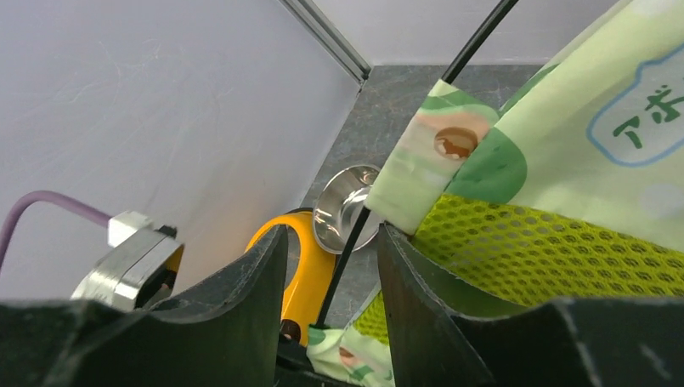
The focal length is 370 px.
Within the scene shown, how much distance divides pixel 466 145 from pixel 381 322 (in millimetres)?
94

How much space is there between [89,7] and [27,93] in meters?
0.131

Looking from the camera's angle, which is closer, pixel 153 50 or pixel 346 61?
pixel 153 50

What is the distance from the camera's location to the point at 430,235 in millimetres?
147

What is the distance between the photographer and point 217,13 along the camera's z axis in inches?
21.44

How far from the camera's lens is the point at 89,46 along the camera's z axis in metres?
0.458

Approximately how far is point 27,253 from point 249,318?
21.98 inches

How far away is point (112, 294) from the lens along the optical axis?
15.5 cm

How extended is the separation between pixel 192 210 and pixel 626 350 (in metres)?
0.628

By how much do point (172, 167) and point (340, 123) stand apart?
0.320 meters

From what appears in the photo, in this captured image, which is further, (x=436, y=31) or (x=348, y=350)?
(x=436, y=31)

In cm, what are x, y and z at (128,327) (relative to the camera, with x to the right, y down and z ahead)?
(-2.3, 1.5, 4.0)

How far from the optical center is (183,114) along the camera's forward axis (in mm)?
551

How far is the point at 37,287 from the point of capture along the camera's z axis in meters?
0.489

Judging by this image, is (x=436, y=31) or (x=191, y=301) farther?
(x=436, y=31)

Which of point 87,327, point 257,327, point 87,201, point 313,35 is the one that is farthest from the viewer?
point 313,35

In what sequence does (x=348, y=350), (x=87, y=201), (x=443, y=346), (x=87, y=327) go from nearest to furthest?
(x=87, y=327)
(x=443, y=346)
(x=348, y=350)
(x=87, y=201)

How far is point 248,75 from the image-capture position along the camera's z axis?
60.0cm

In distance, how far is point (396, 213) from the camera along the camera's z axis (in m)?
0.148

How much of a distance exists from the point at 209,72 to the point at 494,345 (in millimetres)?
597

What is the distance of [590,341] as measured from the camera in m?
0.032

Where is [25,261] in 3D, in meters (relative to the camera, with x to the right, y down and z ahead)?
(-0.417, 0.090, 0.473)

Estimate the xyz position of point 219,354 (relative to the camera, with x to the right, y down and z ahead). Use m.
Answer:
(-0.020, 0.027, 0.060)
